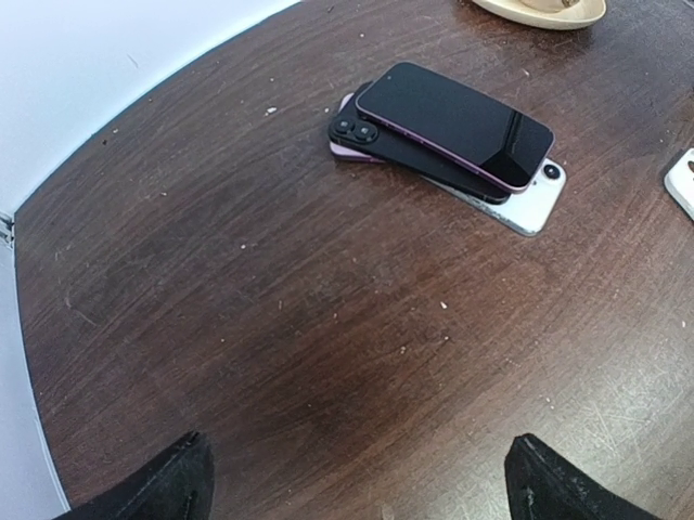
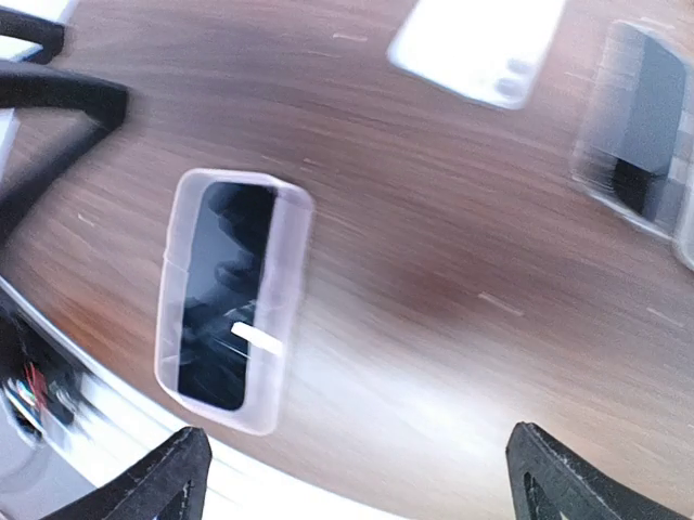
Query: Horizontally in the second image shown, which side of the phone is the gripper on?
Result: right
